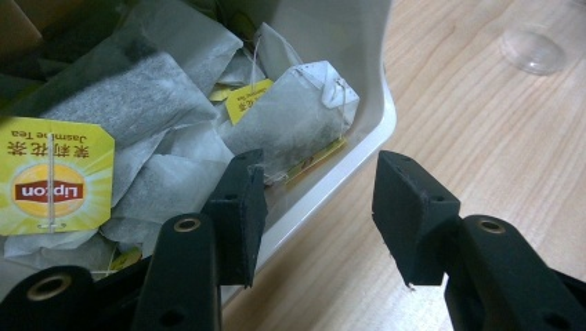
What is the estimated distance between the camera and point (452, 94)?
202mm

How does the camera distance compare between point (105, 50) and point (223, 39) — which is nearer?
point (105, 50)

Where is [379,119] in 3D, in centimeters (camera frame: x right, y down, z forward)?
(3.4, -1.8, 11.8)

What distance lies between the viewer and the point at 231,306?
0.465 feet

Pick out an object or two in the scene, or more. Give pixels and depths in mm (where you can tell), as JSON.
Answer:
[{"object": "smaller yellow tag", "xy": [249, 99]}, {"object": "square yellow paper tag", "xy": [53, 177]}, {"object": "white tray", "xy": [360, 156], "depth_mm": 105}]

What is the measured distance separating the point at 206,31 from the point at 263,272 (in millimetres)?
115

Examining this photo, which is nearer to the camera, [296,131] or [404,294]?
[296,131]

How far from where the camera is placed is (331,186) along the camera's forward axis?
109 mm

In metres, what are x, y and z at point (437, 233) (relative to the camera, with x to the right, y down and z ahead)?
(0.036, 0.017, 0.074)

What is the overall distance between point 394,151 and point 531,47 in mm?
147

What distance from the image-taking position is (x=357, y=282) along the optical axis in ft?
0.482

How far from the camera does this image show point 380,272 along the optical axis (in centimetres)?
14.9

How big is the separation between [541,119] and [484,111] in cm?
3.6

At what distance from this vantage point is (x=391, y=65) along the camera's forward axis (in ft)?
0.699

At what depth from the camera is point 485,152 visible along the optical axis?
0.594 ft

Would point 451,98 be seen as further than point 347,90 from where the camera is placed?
Yes

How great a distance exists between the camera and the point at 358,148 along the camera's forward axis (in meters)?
0.109

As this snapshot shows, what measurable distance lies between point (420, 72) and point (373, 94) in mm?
115
